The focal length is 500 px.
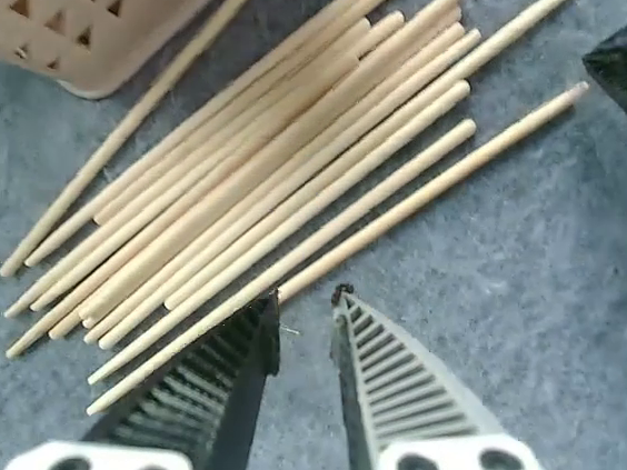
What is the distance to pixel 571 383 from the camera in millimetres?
182

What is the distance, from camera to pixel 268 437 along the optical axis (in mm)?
205

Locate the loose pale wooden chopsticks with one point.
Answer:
[281, 182]

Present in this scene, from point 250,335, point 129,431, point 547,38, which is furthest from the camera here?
point 547,38

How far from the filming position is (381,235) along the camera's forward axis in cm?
19.2

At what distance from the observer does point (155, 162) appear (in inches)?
8.00

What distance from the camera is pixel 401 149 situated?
190 mm

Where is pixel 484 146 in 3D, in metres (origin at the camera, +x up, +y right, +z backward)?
(0.032, 0.061, -0.180)

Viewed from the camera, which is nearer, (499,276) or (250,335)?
(250,335)

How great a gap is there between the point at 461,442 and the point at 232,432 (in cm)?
4.1

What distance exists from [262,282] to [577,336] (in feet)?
0.379

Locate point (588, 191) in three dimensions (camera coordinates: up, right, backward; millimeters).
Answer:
(15, 96, -177)

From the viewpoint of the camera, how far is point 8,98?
0.722 ft

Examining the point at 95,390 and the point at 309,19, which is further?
the point at 95,390

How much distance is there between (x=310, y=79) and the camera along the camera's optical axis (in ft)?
0.622

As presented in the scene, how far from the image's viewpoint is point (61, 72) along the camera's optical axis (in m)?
0.182

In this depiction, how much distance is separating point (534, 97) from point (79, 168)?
0.184m

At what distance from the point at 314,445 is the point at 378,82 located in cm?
14.3
